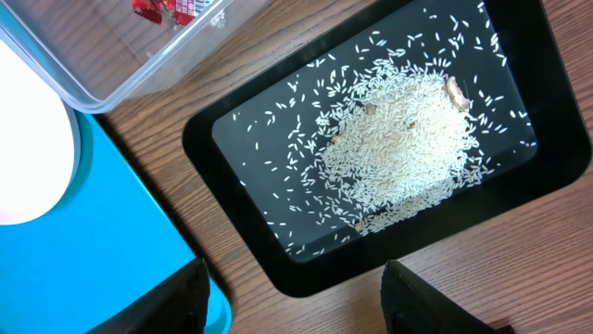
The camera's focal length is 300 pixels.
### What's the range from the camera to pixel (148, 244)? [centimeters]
About 31.9 cm

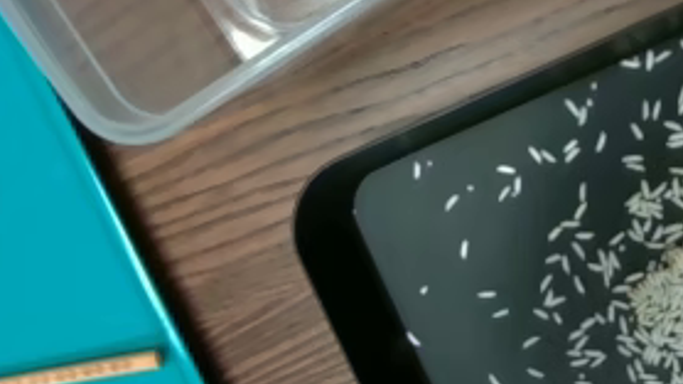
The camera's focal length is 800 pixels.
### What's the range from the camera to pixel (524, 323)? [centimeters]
About 28.4 cm

